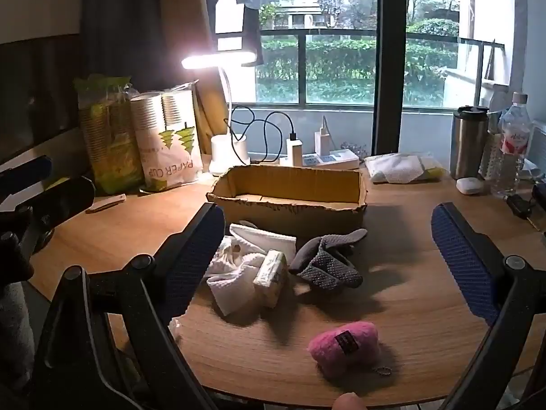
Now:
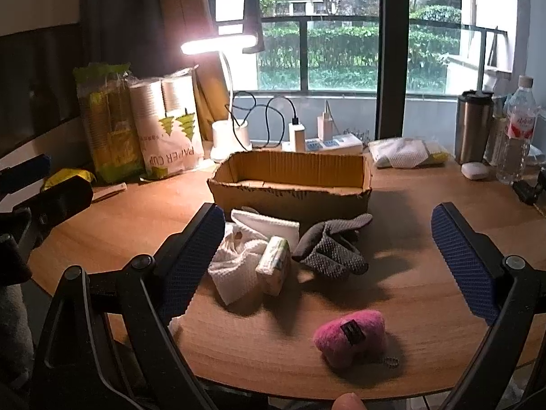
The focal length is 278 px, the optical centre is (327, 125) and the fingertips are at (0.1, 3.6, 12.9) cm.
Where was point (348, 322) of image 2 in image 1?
[343, 333]
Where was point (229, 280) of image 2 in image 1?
[227, 291]
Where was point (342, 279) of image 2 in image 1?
[336, 292]
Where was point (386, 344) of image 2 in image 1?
[379, 355]
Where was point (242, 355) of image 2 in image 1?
[239, 364]
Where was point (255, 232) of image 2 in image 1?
[253, 245]
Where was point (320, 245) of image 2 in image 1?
[316, 259]
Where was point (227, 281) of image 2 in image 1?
[225, 293]
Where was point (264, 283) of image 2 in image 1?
[261, 294]
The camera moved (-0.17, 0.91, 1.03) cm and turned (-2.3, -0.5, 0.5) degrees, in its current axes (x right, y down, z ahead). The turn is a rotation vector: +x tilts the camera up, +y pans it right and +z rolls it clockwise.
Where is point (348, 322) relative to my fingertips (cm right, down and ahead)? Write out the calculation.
Same point in image 1: (343, 333)
Lens distortion: too large to triangulate
Depth by eye ≈ 22.4 cm
Right of the camera ≈ 2.1 cm
Down from the camera ≈ 19.4 cm
From the fingertips = (right, down, depth) − fingertips = (2.1, 19.4, 22.4) − (0.1, 3.6, 12.9) = (2.0, 15.8, 9.5) cm
Between the fingers? no
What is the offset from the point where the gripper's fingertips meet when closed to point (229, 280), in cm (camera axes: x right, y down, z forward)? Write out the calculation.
Same point in image 1: (227, 291)
Lens distortion: too large to triangulate
Depth by eye ≈ 28.0 cm
Right of the camera ≈ -11.7 cm
Down from the camera ≈ 18.5 cm
From the fingertips = (right, down, depth) − fingertips = (-11.7, 18.5, 28.0) − (0.1, 3.6, 12.9) = (-11.8, 14.9, 15.1) cm
Between the fingers? no
